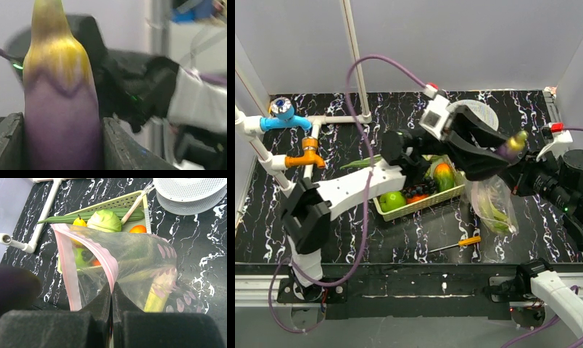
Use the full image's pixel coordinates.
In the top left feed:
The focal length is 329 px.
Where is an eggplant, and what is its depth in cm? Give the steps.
Location: (61, 126)
Endpoints: (24, 123), (101, 127)
Size in the image = √((101 − 24)² + (127 − 123)²) = 77 px
Physical size ≈ 3.0 cm
Depth = focal length × physical size ÷ size in the image = 329 × 3.0 ÷ 77 = 12.8 cm
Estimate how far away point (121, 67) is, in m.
0.292
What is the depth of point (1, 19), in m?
0.536
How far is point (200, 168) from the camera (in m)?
0.470
